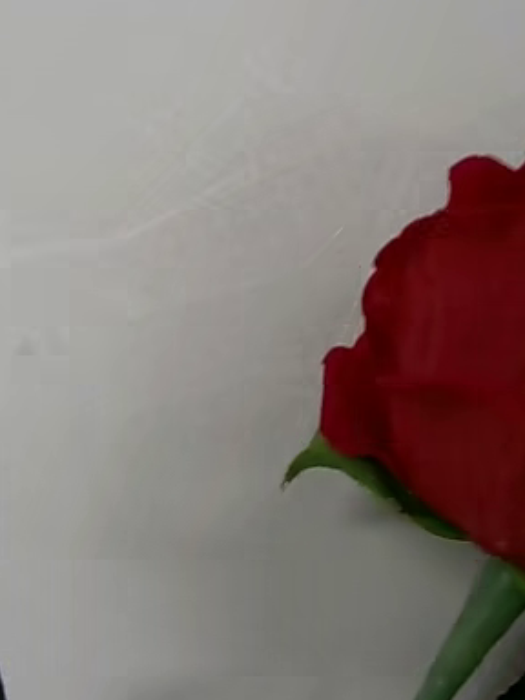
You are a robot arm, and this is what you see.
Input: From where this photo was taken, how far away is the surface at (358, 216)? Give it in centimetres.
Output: Roughly 15.1 cm
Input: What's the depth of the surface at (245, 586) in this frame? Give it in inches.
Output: Roughly 5.8 in
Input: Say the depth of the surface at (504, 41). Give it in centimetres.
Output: Roughly 14.5 cm
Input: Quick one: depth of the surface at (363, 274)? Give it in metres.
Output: Roughly 0.150 m
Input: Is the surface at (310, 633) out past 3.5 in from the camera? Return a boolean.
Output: True
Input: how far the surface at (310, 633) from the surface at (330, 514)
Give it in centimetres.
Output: Roughly 2.4 cm
